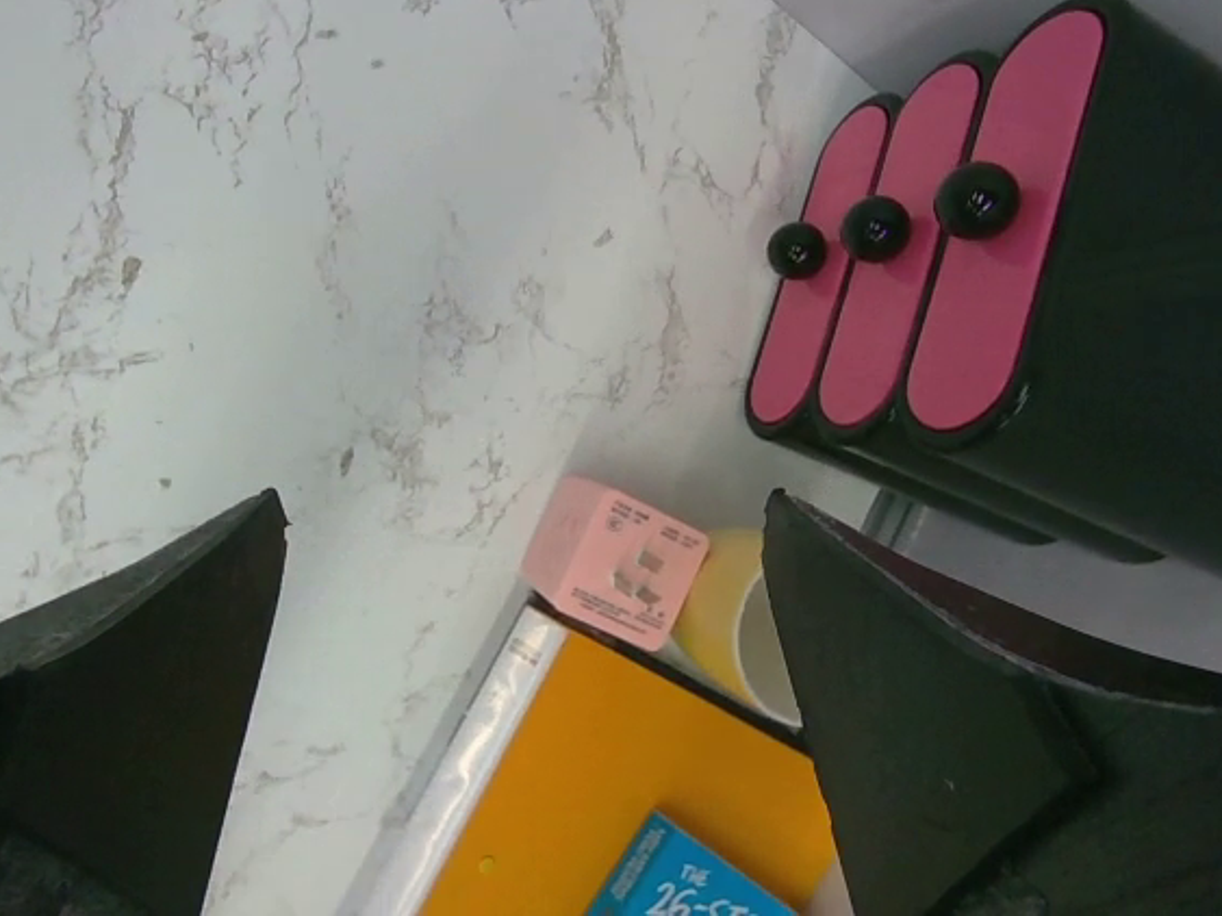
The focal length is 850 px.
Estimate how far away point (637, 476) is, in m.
0.45
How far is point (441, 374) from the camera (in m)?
0.42
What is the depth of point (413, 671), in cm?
41.5
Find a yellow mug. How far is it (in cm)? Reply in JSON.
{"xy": [726, 632], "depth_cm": 35.9}
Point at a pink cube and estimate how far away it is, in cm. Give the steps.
Location: (615, 563)
Opposite edges: (539, 528), (685, 595)
Span in the image = sqrt((685 - 539)^2 + (595 - 528)^2) = 161 px
Physical span: about 7.7 cm
Depth = focal length * physical span / span in the image = 850 * 7.7 / 161 = 40.7 cm
